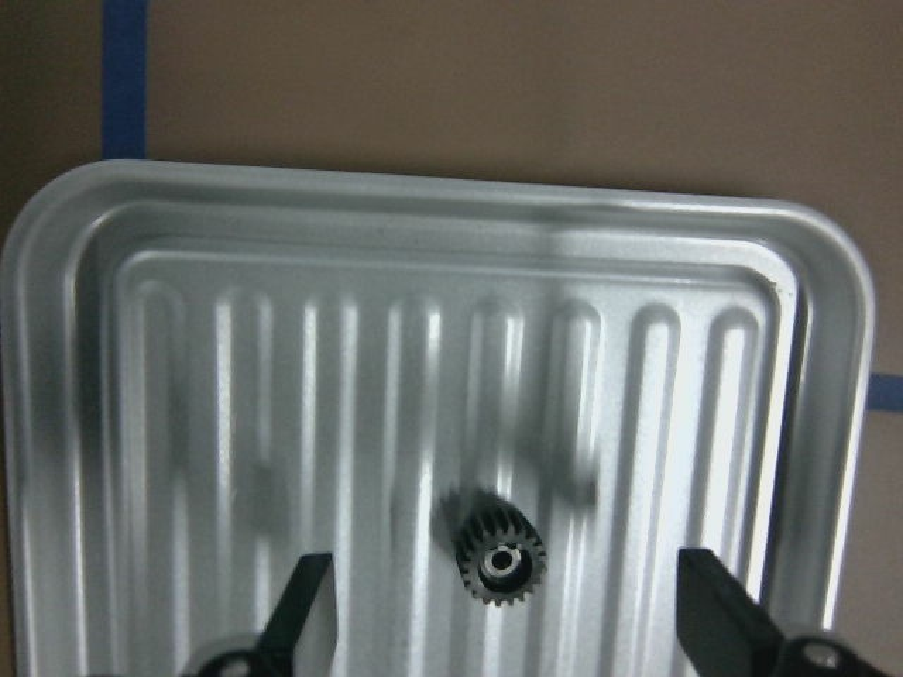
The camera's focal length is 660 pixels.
how far should the hand go to the side and up or down to be in front of the small black bearing gear located at (500, 553)
=> 1 millimeter to the left, 5 millimeters up
